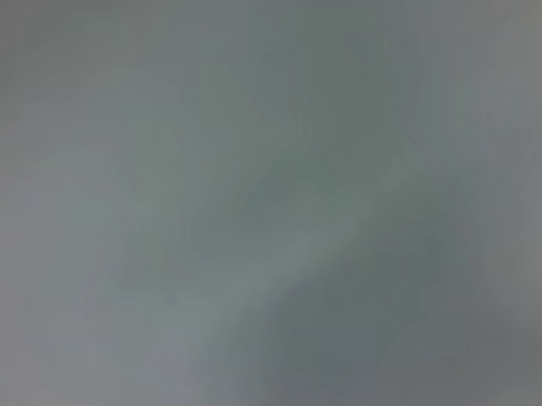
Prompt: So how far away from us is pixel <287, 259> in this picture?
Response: Around 0.196 m.

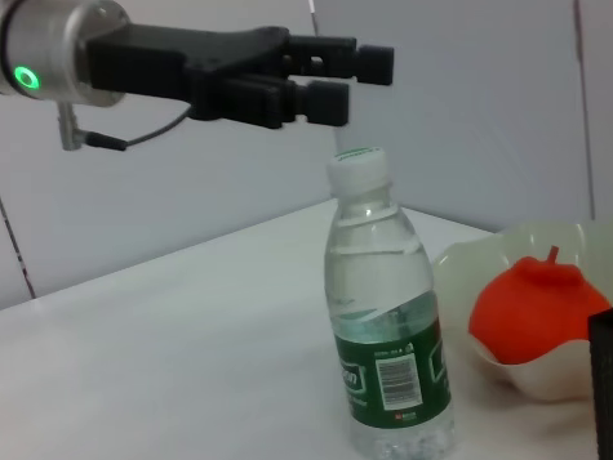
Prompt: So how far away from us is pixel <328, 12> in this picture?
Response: Around 0.922 m.

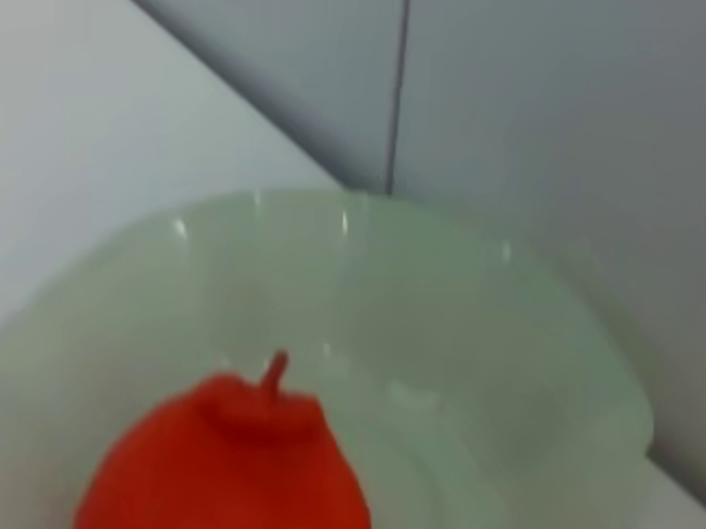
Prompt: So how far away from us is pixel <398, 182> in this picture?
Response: Around 0.566 m.

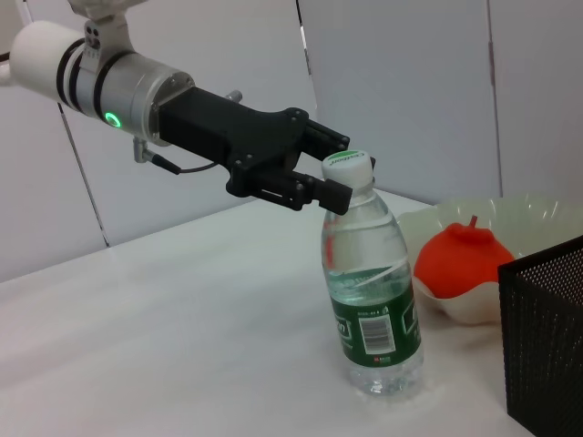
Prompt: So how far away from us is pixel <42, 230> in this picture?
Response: Around 0.833 m.

